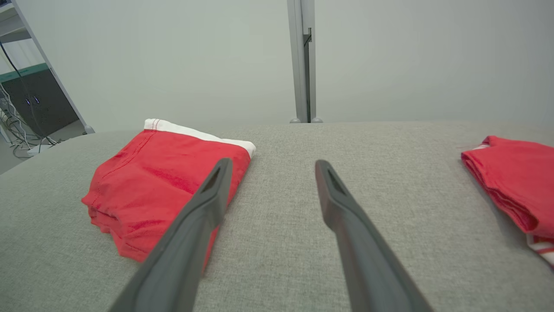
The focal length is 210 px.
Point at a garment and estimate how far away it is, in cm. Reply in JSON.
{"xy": [147, 181], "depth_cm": 20.2}
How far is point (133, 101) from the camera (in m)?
0.820
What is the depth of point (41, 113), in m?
1.520
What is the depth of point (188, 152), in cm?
25.2
